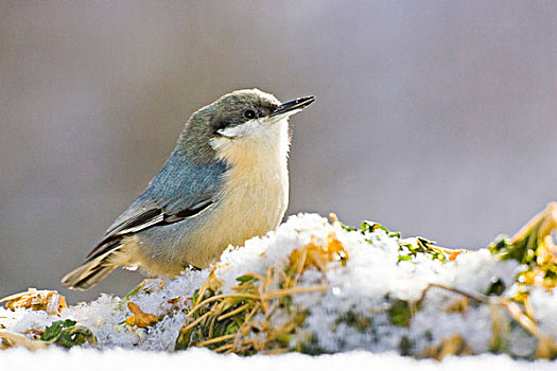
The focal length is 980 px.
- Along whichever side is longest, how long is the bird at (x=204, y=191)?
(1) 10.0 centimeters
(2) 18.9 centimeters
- (1) 10.0 centimeters
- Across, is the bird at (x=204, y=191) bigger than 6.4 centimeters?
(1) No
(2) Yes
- (1) No
